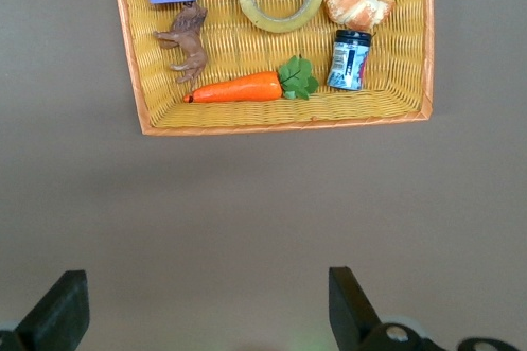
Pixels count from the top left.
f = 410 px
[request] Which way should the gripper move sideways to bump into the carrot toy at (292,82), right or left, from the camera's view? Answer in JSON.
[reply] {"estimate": "right"}
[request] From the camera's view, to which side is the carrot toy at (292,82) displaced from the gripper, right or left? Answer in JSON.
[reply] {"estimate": "right"}
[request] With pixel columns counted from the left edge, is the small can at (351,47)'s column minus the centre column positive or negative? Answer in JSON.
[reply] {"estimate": "positive"}
